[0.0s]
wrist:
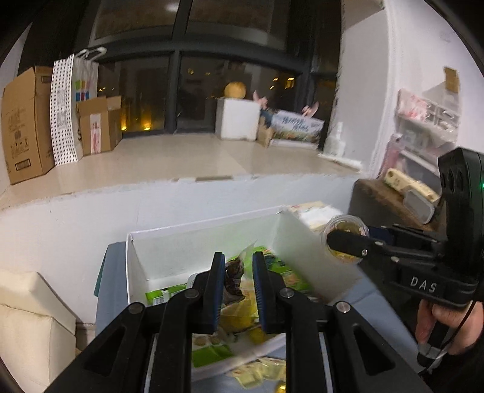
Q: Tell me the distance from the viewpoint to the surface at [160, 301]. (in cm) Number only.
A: 25.0
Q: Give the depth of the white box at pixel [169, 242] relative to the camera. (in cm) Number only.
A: 28.2
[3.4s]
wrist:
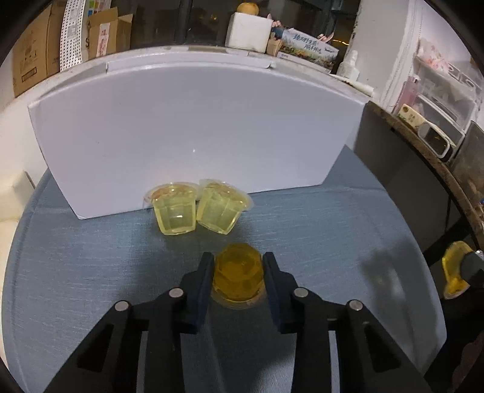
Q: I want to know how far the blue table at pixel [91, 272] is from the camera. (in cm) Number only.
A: 10.7
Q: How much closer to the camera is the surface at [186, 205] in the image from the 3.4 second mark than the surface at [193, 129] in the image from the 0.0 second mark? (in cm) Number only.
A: 70.8
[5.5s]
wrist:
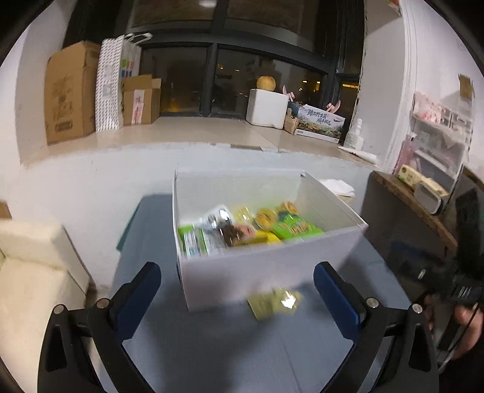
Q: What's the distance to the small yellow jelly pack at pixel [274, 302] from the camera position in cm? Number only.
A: 23.6
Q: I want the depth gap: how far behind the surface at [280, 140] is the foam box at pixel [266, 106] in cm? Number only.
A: 13.7
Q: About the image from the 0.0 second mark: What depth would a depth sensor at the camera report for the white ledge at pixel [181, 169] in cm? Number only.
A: 44.2
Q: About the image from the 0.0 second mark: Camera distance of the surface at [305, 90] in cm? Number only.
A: 87.4
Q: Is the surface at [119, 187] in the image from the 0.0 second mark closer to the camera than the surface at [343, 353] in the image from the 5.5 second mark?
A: No
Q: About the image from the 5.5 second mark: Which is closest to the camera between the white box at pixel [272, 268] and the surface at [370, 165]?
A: white box at pixel [272, 268]
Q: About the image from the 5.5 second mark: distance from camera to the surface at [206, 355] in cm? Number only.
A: 17.8
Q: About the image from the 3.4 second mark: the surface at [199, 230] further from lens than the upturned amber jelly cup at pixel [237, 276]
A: Yes
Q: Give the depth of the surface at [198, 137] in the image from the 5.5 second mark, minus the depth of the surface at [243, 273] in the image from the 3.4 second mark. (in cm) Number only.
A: 39.0
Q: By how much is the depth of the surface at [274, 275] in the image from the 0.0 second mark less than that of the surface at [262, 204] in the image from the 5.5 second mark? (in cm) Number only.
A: 32.2
